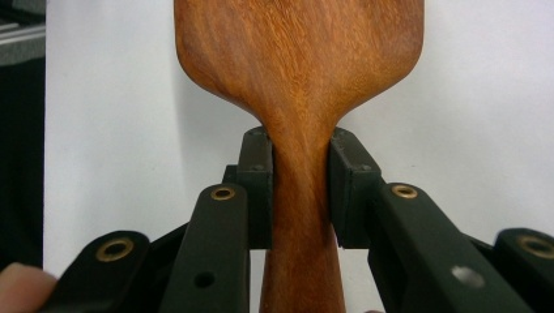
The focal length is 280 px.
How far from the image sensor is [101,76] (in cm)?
15.8

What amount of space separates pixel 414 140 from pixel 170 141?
12.5 cm

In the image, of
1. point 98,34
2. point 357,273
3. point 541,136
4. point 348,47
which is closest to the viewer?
point 348,47

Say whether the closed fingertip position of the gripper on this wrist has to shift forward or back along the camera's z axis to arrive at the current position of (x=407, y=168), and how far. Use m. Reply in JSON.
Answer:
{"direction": "forward", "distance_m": 0.026}

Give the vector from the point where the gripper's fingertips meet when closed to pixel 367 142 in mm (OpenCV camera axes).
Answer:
(38, -16, 31)

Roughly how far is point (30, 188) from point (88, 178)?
1.21 inches

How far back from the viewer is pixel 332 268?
8.4 centimetres

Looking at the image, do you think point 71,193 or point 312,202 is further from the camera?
point 71,193

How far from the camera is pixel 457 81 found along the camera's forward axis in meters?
0.158

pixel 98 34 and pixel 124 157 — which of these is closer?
pixel 124 157

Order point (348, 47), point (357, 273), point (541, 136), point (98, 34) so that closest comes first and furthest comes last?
point (348, 47), point (357, 273), point (541, 136), point (98, 34)

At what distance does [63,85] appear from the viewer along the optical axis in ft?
0.513

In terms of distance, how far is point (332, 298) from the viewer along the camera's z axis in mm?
81

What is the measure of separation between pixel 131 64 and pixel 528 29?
0.782 feet

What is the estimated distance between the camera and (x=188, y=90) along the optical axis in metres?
0.155

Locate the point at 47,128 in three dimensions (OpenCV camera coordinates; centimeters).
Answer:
(-11.9, -1.5, 14.6)

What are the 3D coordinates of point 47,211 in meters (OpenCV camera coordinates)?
(-0.105, 0.025, 0.130)

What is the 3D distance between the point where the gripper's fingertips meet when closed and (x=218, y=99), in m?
0.069

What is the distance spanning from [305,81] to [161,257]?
0.059 meters

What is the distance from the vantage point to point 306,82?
8.1cm

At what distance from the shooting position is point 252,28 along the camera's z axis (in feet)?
0.265

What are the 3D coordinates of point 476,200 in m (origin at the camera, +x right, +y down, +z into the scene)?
(0.095, 0.020, 0.133)

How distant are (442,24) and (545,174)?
10.2 cm

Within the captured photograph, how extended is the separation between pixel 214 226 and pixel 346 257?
0.082m

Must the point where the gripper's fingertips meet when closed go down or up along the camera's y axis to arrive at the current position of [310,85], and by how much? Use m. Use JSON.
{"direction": "up", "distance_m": 0.029}

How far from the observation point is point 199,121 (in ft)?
0.485

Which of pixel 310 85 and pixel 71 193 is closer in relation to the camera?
pixel 310 85
